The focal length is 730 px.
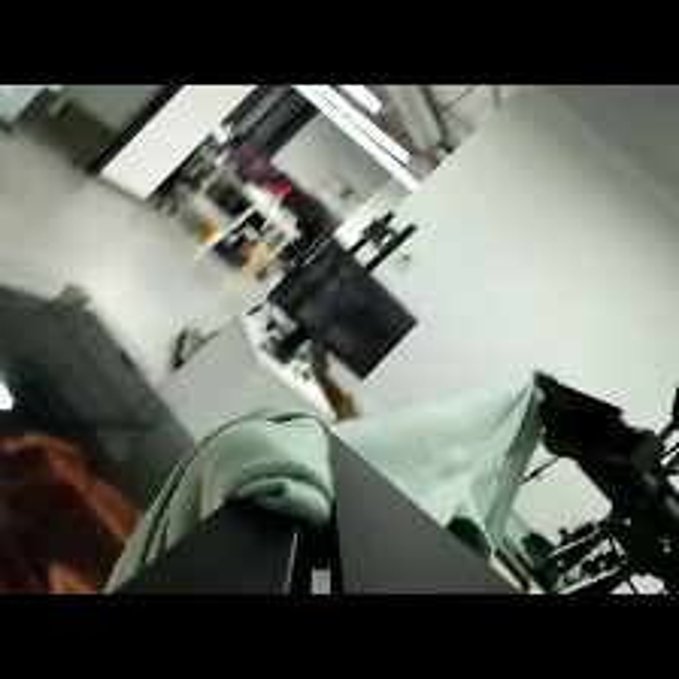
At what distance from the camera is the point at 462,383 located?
4190 mm

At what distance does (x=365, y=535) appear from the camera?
11.9 cm

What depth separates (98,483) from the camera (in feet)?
3.252

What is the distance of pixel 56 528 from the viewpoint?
835mm

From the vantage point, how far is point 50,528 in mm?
828

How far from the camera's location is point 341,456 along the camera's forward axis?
0.152m

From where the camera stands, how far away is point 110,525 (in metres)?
0.129

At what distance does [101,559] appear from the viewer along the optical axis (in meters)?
0.124
